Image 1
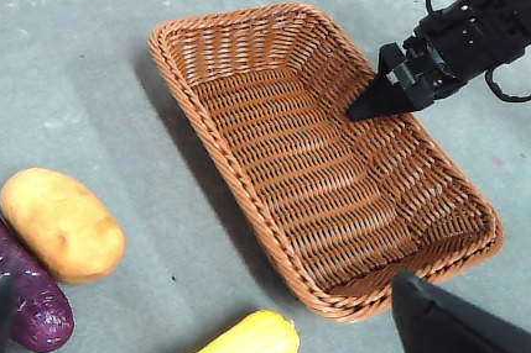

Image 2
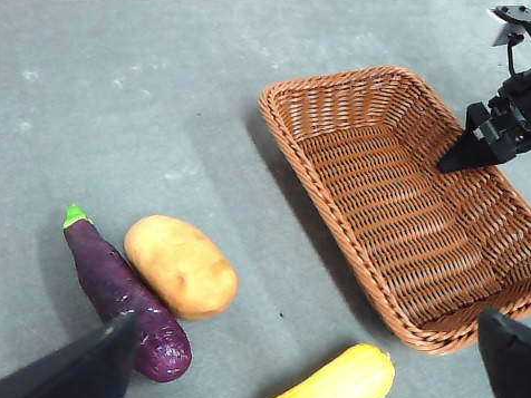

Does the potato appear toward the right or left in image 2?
left
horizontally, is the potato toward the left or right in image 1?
left
